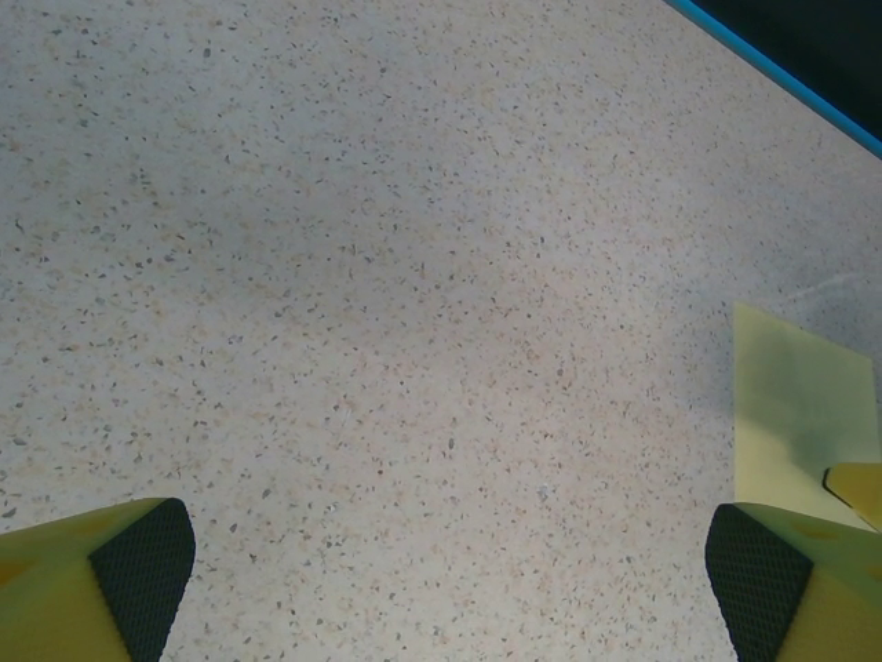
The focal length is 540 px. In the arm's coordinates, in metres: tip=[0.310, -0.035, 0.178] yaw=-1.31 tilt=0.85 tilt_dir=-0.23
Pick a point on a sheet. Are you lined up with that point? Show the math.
Sheet: at (800, 400)
Spot straight below the gripper: (272, 490)
Error right in the picture: about 0.403 m
Error up in the picture: about 0.064 m
Picture right, in the arm's axes = (cos(yaw), sin(yaw)) = (cos(-1.31), sin(-1.31)) = (0.258, -0.966)
Picture up, in the arm's axes = (-sin(yaw), cos(yaw)) = (0.966, 0.258)
Move = error right * picture right + error up * picture up = 0.403 * (0.258, -0.966) + 0.064 * (0.966, 0.258) = (0.166, -0.373) m
Target = tip + move = (0.310, -0.035) + (0.166, -0.373) = (0.476, -0.408) m
Length of the move = sqrt(0.166^2 + (-0.373)^2) = 0.408 m
Lined up (within 0.02 m)? 0.408 >= 0.02, so no
